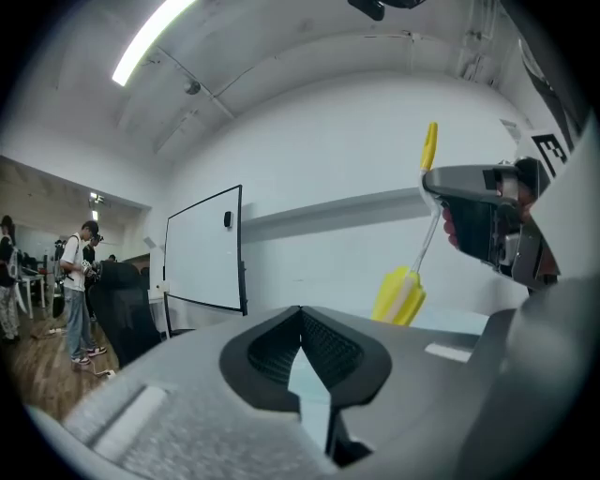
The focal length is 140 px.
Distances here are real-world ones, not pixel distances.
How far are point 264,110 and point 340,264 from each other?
2.033 m
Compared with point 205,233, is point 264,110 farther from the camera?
yep
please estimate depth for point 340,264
1.041 m
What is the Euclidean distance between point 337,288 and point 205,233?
1.204 m
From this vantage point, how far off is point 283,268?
1.186 m
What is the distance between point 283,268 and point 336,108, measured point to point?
1.633 m
